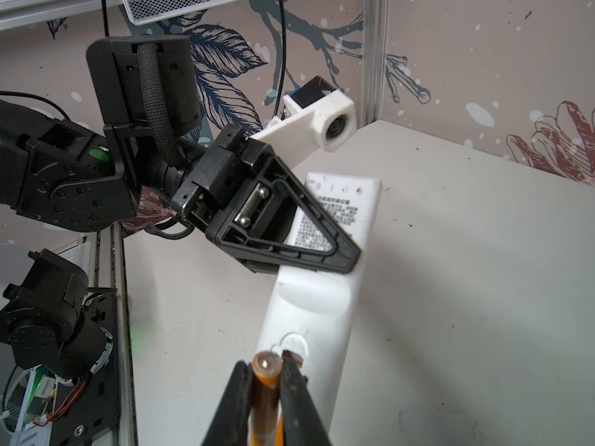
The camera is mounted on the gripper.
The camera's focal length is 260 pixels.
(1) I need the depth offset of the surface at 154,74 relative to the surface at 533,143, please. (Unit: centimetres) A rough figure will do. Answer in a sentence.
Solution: My estimate is -38 cm.
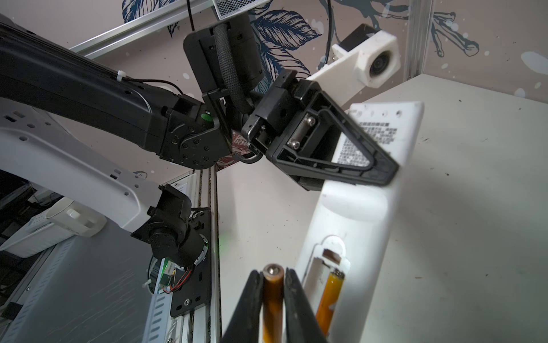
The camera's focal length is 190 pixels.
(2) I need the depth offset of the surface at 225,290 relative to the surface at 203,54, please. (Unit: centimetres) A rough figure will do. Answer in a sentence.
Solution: My estimate is 15 cm.
